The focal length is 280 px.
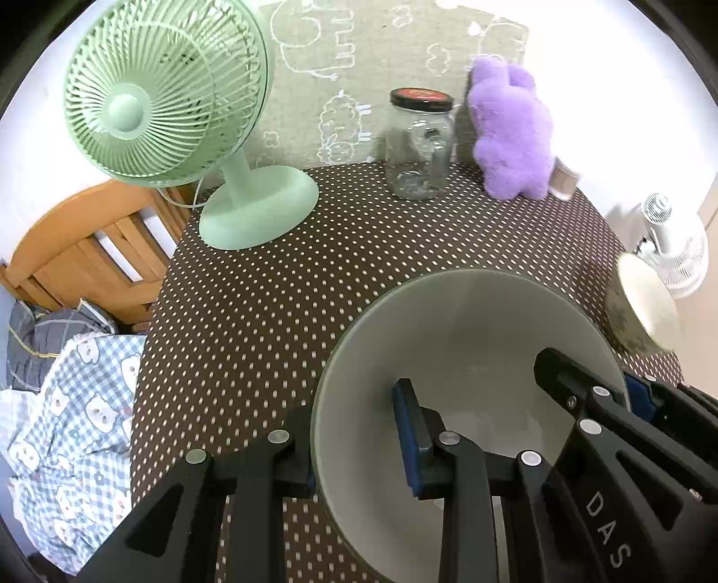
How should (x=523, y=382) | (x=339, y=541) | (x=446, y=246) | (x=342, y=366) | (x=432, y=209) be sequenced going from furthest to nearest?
(x=432, y=209) > (x=446, y=246) > (x=339, y=541) > (x=523, y=382) > (x=342, y=366)

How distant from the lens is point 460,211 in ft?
1.06

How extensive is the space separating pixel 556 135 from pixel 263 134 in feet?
1.69

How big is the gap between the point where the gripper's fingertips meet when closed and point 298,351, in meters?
0.11

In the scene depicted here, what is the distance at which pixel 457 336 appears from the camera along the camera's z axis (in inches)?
4.64

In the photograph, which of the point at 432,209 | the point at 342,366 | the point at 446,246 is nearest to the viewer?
the point at 342,366

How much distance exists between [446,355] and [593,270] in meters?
0.32

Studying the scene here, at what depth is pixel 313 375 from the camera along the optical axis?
219mm

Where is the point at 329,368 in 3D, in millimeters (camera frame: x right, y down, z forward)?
(-10, 18, 85)

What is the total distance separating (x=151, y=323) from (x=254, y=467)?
284 millimetres

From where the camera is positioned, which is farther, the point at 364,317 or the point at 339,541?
the point at 339,541

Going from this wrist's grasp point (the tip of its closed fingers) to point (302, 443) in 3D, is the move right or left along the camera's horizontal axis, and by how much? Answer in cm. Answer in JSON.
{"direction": "left", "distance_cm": 1.8}

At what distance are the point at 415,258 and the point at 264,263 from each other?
0.16 metres

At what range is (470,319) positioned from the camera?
115mm

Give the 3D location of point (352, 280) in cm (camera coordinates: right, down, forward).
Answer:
(-0.9, -3.0, 26.7)

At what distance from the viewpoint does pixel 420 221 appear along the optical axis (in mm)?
311

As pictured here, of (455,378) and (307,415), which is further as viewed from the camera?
(455,378)

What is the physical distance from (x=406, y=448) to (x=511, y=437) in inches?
2.95

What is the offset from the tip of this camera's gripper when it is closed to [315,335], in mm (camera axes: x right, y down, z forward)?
(-40, -14, 108)

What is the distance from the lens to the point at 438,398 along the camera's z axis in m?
0.12

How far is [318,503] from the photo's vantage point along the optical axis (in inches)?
6.45

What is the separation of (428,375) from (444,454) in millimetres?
51

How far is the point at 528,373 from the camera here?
11.5 centimetres

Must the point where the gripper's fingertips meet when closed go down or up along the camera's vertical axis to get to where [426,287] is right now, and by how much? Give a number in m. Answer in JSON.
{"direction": "up", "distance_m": 0.044}

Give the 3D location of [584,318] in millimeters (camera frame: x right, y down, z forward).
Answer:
(97, 3, 91)

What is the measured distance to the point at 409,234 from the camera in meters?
0.30

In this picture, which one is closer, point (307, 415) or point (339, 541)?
point (307, 415)
